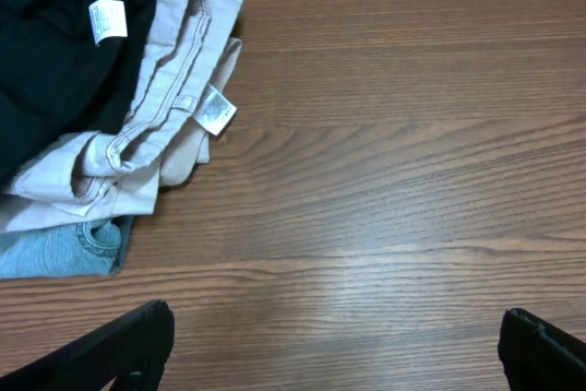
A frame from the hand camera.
Operator: If the black garment near (62,79) slid sideways at a constant speed, which way, right or left, would get it out of the photo sooner?
Robot: Left.
Operator: Hit the cloth near (70,249) sideways toward the farthest side edge of the frame. Which way is that, right or left?
Robot: Right.
